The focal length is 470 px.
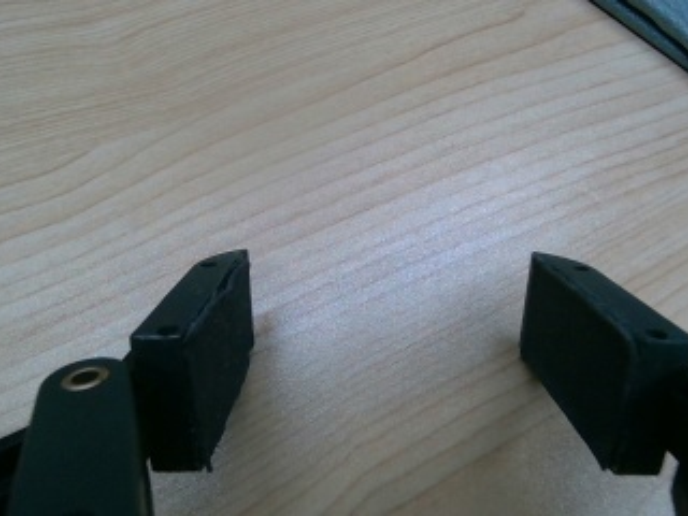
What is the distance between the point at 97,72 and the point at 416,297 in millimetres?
129

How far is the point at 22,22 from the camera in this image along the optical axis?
6.58 inches

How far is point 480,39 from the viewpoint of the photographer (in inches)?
6.44

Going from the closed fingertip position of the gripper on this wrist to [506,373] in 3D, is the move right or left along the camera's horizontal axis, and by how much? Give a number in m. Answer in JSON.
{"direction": "right", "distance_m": 0.026}

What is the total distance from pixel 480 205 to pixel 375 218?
0.029 metres

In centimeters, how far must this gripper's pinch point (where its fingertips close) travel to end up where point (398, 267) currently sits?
0.7

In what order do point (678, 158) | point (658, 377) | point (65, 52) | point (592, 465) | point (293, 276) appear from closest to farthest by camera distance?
point (658, 377), point (592, 465), point (293, 276), point (678, 158), point (65, 52)

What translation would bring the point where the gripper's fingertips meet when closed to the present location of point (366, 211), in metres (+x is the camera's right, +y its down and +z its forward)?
(-0.004, -0.020, 0.012)

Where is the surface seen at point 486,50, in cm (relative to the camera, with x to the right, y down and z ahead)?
(4.9, -7.2, 16.0)

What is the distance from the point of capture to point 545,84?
15.2 centimetres

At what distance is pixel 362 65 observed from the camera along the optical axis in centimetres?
15.6

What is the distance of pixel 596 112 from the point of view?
14.5cm

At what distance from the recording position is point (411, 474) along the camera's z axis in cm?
9.3

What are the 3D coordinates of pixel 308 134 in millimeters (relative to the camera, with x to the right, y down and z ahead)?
(-11, -37, 140)

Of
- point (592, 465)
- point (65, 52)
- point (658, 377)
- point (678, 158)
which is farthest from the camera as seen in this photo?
point (65, 52)

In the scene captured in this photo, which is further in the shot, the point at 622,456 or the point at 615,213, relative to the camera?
the point at 615,213

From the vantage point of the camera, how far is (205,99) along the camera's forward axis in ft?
0.483

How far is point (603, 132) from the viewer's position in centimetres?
14.1

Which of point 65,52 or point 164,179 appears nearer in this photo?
point 164,179

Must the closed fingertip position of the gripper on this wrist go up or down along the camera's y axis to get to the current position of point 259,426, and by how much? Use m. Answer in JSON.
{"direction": "down", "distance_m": 0.028}

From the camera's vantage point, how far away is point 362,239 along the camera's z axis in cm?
12.1

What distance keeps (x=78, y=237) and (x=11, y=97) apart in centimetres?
6.4

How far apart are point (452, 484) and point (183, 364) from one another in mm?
60

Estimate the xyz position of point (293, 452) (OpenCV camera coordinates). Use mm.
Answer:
(-10, 40, 95)

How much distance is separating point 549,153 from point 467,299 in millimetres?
56

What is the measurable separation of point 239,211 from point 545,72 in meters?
0.111

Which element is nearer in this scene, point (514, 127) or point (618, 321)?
point (618, 321)
